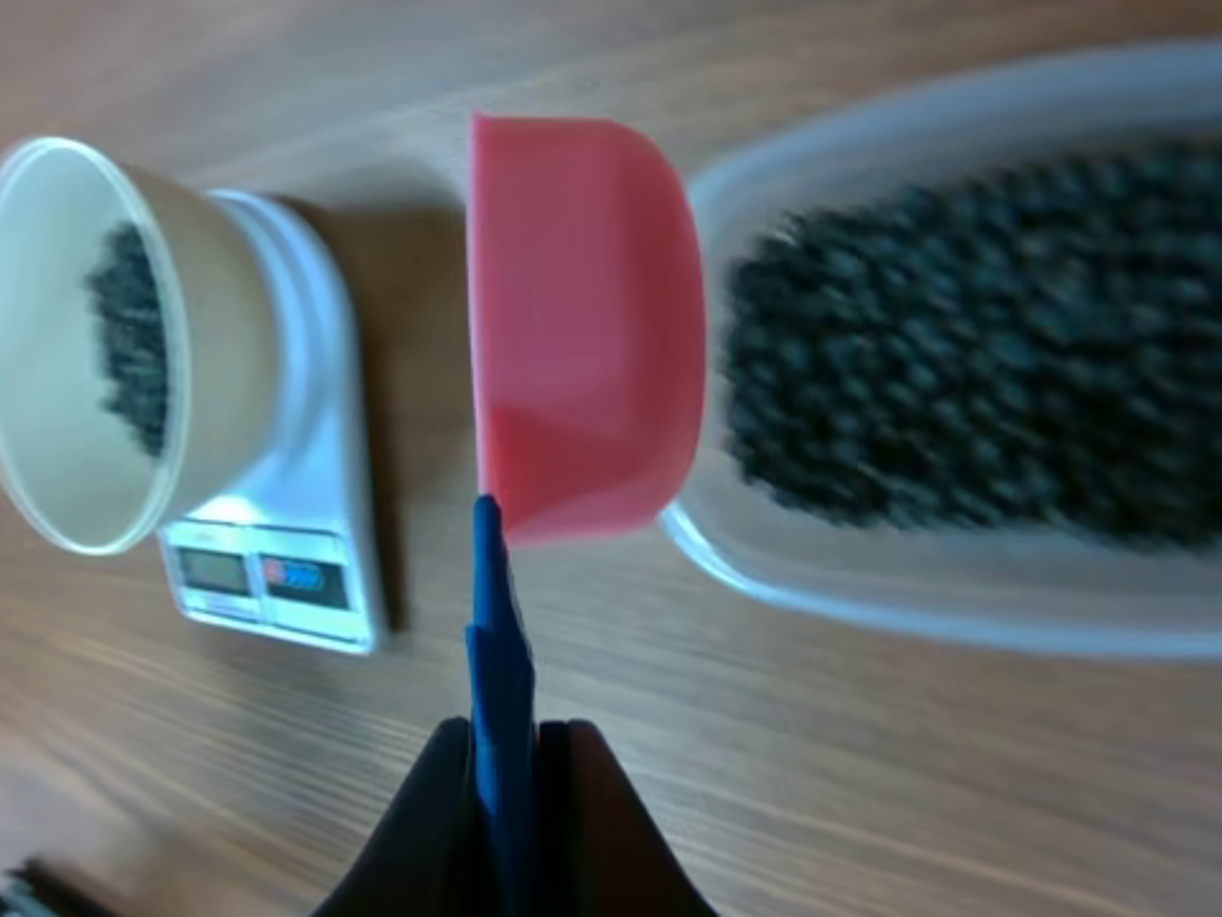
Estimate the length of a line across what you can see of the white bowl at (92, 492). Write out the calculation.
Physical span ≈ 15.2 cm
Edges: (68, 141), (163, 520)
Span in pixels = √((163 − 68)² + (520 − 141)²) = 391 px
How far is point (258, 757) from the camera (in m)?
0.477
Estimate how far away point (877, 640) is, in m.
0.268
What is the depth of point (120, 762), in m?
0.573
